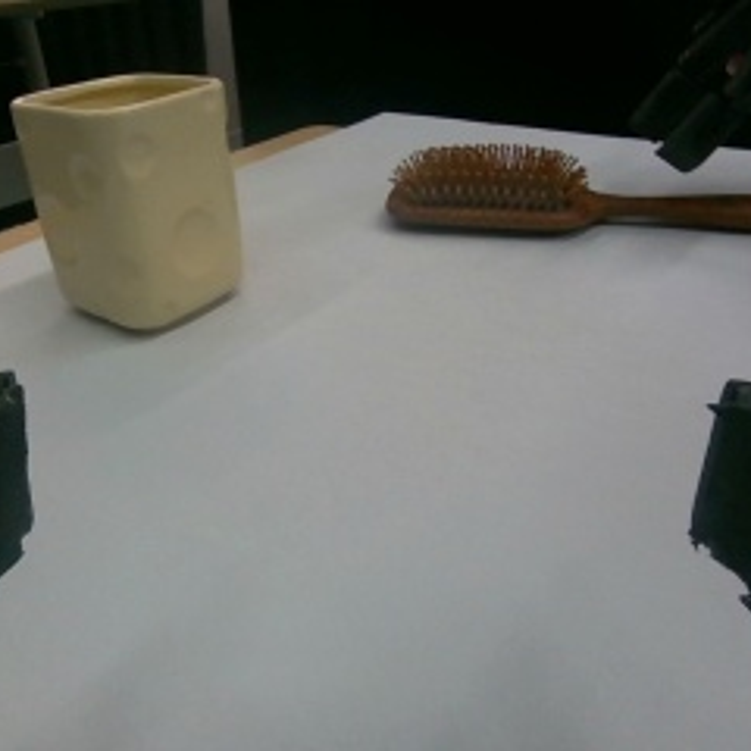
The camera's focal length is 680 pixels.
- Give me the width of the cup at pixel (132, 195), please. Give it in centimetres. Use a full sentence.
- The width of the cup at pixel (132, 195) is 9.6 centimetres.
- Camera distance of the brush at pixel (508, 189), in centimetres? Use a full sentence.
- Seen from the camera, the brush at pixel (508, 189) lies at a depth of 41.3 centimetres.
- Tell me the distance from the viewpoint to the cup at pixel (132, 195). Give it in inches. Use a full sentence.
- From where the picture was taken, the cup at pixel (132, 195) is about 11.9 inches away.
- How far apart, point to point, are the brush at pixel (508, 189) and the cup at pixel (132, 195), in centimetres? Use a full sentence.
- Going straight from the brush at pixel (508, 189) to the cup at pixel (132, 195) covers 23.3 centimetres.
